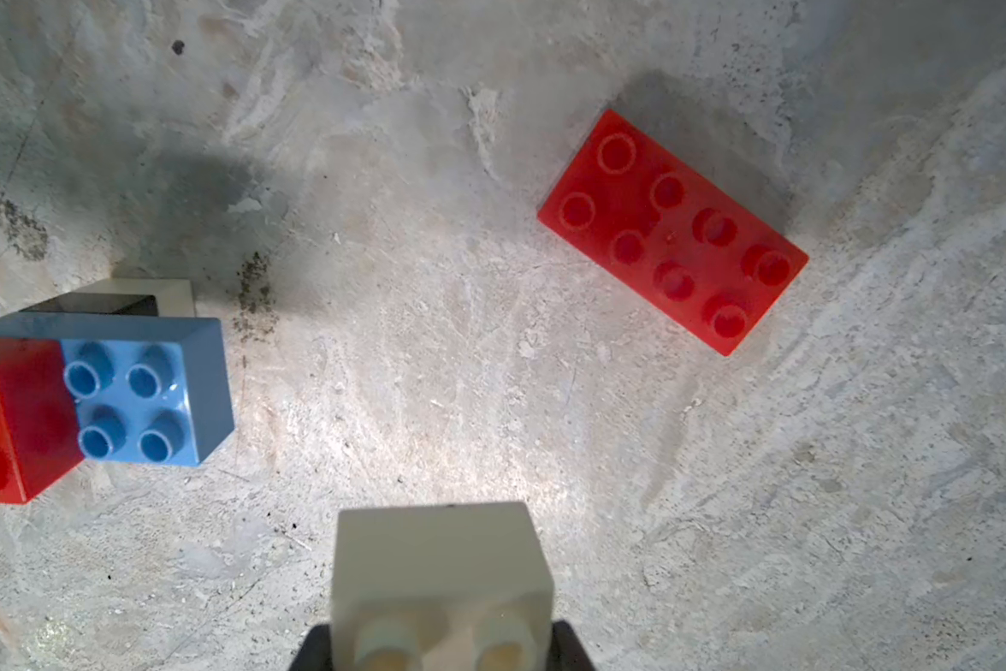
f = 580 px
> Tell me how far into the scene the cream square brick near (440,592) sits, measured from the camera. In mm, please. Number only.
84
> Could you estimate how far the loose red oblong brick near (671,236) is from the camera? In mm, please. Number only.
149
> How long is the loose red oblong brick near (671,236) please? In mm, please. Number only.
62
